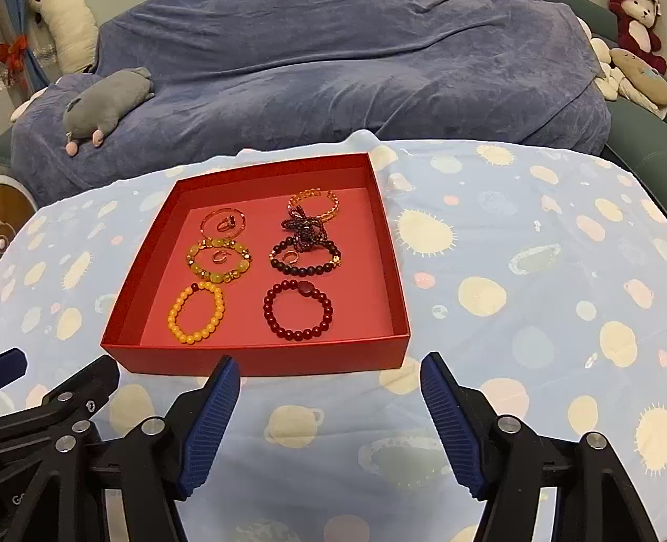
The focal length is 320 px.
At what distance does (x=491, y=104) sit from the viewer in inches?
30.93

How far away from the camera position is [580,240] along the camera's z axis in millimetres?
307

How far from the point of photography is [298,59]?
102.9 cm

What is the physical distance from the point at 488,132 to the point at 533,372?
2.723 feet

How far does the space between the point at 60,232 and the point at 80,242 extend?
3.92 inches

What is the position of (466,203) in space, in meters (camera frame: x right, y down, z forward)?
(0.160, -0.082, 0.365)

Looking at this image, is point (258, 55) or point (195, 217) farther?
point (258, 55)

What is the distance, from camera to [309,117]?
0.83 meters

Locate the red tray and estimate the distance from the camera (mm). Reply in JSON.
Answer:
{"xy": [254, 358], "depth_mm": 216}

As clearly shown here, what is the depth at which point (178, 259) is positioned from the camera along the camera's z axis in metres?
0.34

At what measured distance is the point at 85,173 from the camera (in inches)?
33.71

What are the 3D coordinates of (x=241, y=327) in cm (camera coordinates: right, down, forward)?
(-8.0, 4.9, 27.5)

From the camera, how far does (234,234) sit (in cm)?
35.5

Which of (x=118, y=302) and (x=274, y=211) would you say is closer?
(x=118, y=302)

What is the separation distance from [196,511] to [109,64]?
180.5cm

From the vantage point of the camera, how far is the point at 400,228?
1.081 feet

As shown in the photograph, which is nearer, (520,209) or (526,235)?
(526,235)

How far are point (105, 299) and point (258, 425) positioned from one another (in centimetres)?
24.4
